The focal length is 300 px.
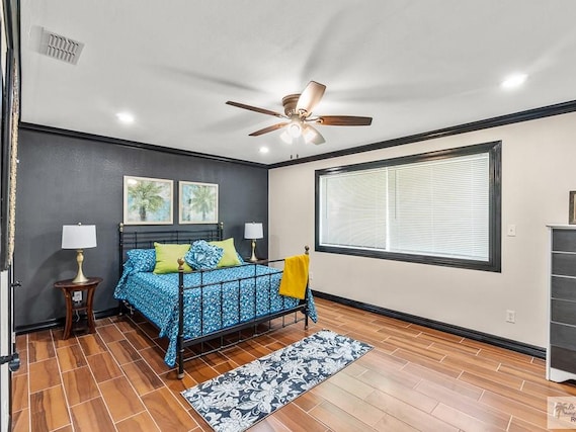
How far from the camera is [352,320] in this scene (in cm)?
388

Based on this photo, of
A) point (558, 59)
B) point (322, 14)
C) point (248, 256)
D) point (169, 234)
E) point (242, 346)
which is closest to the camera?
point (322, 14)

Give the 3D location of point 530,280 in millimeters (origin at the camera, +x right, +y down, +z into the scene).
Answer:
(2388, 637, 2851)

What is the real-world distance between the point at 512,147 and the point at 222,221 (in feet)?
13.7

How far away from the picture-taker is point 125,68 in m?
2.15

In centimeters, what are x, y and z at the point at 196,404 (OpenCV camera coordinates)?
(-66, 138, 221)

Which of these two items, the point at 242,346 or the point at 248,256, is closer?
the point at 242,346

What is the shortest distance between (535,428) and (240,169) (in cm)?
491

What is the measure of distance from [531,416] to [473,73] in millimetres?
2471

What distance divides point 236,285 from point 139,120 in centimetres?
206

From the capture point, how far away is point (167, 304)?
284 cm

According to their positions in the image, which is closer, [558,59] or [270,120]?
[558,59]

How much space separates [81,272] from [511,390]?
4396mm

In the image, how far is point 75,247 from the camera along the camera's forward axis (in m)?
3.35

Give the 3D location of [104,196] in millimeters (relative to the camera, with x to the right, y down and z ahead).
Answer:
(-2408, -252, 4035)

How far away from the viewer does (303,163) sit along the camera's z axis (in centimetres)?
525

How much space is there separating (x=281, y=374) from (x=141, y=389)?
1121 mm

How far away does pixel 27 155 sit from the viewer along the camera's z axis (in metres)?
3.53

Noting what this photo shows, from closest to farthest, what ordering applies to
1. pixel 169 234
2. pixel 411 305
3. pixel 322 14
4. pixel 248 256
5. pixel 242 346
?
pixel 322 14, pixel 242 346, pixel 411 305, pixel 169 234, pixel 248 256

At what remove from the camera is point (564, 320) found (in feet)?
7.83

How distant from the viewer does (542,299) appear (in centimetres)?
279

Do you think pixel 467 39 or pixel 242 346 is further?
pixel 242 346

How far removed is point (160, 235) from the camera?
14.8 feet
